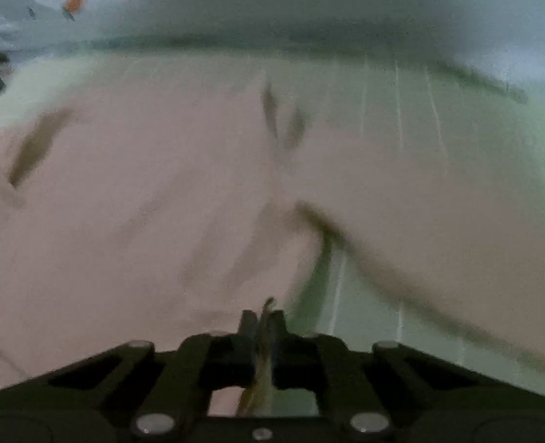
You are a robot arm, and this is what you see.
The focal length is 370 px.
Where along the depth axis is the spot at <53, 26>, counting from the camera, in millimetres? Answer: roughly 475 millimetres
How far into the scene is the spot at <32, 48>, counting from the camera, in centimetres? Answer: roughly 53.8 centimetres
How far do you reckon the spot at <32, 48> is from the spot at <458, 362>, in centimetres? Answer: roughly 79.8 centimetres
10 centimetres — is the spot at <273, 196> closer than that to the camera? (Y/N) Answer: N
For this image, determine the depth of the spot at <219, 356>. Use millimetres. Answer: roughly 88 millimetres
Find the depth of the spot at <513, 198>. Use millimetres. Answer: roughly 239 millimetres
